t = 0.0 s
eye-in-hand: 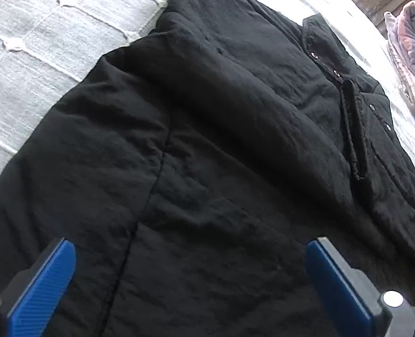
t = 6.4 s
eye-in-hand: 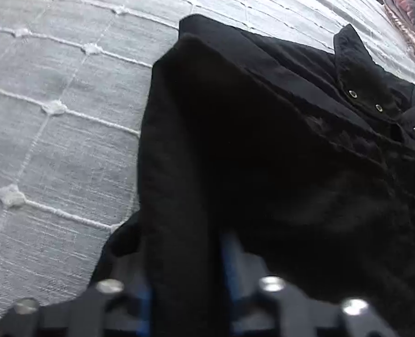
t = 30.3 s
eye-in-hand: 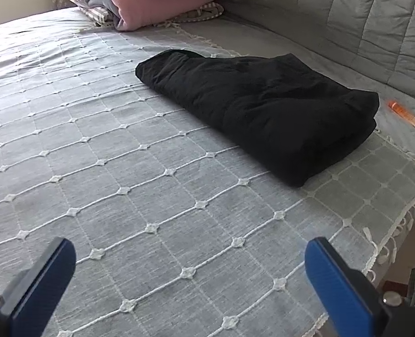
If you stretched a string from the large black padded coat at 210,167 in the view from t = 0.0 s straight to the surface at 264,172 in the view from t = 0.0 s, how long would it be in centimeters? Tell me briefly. Estimated: 4.7 cm.
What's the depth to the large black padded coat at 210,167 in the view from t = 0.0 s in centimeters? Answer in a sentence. Its depth is about 17.5 cm.
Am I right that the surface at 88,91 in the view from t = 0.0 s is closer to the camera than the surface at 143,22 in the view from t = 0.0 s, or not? Yes
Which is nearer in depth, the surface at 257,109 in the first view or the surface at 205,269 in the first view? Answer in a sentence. The nearer one is the surface at 205,269 in the first view.
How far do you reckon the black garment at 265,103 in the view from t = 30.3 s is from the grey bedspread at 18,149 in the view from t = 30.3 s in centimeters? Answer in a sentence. The distance is about 39.8 cm.
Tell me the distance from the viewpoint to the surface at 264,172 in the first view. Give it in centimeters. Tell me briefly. About 20.0 cm from the camera.
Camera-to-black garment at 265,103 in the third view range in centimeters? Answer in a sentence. The camera is 40.7 cm from the black garment at 265,103 in the third view.
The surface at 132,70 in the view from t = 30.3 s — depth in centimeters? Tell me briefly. Approximately 61.9 cm.
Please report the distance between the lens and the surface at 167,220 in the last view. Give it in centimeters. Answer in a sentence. That's 32.9 cm.
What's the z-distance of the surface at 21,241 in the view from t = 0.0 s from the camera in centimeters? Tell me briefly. Depth: 10.5 cm.
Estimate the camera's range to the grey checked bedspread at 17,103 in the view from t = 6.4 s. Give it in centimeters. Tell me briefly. Maybe 13.2 cm.
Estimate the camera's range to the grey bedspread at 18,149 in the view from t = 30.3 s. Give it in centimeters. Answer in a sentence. Its depth is about 37.4 cm.
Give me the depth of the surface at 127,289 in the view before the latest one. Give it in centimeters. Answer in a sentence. The camera is 7.3 cm from the surface at 127,289 in the view before the latest one.
